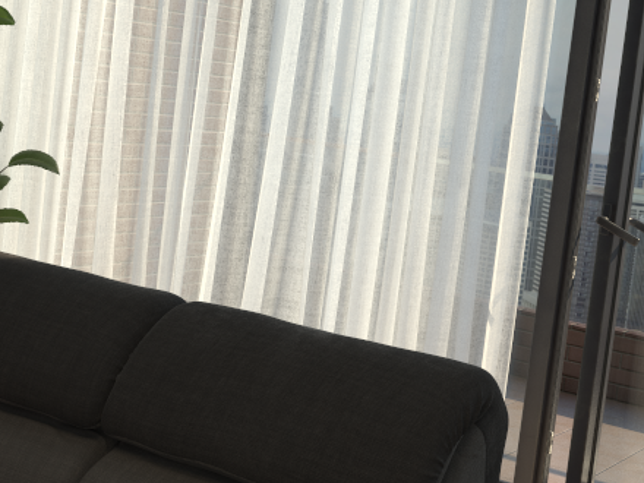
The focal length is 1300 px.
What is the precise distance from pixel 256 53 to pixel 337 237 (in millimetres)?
658

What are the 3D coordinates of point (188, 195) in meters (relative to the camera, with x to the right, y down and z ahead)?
(-0.45, -0.15, 4.31)

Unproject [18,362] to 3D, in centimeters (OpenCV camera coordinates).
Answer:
(-58, 23, 247)

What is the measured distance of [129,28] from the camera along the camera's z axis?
441 cm

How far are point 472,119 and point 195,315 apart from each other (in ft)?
5.22

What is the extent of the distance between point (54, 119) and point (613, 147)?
192 centimetres

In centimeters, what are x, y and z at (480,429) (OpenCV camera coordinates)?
(26, 31, 220)

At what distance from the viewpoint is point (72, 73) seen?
4605mm

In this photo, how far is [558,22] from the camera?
393cm

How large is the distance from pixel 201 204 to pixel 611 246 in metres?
1.31

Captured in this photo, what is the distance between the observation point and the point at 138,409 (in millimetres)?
2305

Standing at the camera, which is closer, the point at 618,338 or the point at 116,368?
the point at 116,368

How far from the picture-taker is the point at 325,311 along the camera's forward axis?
4.06m

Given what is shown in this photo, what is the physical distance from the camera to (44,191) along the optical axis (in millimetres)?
4700

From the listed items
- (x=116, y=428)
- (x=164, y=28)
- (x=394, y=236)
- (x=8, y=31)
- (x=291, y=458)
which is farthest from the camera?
(x=8, y=31)

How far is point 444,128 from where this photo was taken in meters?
3.87

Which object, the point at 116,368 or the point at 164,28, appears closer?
the point at 116,368

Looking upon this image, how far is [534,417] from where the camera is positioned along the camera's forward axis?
3944 millimetres

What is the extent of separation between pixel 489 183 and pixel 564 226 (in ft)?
0.96

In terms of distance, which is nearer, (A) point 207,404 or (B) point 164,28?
(A) point 207,404

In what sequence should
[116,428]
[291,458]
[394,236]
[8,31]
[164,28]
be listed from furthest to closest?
[8,31] → [164,28] → [394,236] → [116,428] → [291,458]

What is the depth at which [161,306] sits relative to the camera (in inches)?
98.3

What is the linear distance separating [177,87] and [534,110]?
125 cm
